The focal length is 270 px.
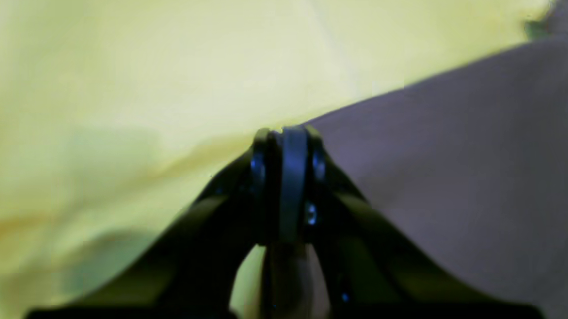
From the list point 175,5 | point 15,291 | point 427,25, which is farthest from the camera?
point 427,25

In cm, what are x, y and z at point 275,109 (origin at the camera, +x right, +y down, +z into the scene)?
(-0.6, -3.6, 19.8)

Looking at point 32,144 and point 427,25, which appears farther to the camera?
point 427,25

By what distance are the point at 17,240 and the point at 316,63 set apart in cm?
21.9

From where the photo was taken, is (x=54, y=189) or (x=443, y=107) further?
(x=443, y=107)

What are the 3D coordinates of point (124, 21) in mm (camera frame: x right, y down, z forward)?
(-109, -94, 185)

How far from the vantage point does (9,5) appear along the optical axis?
6.64 inches

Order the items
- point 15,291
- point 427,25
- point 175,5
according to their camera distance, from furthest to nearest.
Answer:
1. point 427,25
2. point 175,5
3. point 15,291

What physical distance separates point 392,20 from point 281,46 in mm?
121

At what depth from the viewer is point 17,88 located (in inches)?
6.21

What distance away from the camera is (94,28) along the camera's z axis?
179 millimetres

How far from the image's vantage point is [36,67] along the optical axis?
0.537 ft

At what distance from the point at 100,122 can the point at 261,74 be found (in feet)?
0.358

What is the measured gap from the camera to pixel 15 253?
13.7 cm

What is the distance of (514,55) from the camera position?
27.3cm

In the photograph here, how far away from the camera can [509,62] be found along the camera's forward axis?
0.888 ft

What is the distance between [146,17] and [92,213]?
0.443 feet

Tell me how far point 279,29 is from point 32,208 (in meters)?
0.199

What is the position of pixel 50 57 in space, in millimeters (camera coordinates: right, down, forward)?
(-145, -63, 167)

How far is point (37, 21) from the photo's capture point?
6.75 inches

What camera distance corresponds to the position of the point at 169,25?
0.192 m

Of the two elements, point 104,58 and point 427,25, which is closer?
point 104,58

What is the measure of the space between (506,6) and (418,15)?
5.08 inches
